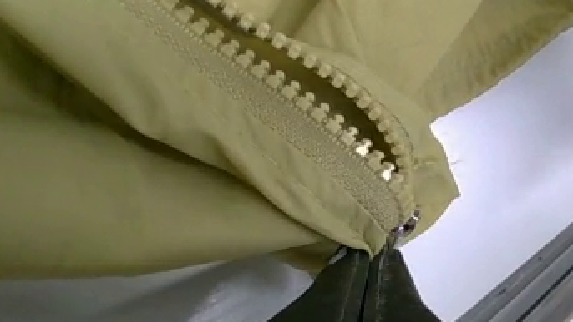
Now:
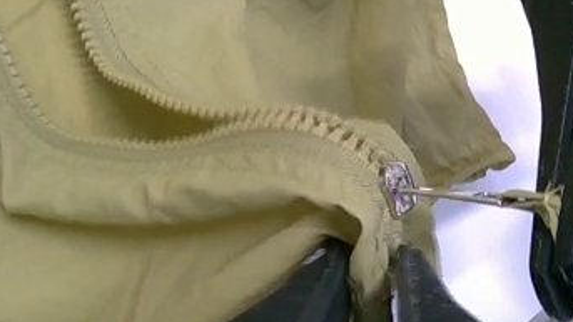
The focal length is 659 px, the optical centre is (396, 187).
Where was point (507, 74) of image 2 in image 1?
out of view
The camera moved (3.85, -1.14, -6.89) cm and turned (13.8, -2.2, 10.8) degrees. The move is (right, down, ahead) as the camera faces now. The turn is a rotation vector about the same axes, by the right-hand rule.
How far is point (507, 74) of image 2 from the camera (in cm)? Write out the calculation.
Match in image 1: out of view, so can't triangulate
Estimated depth ≈ 45.1 cm
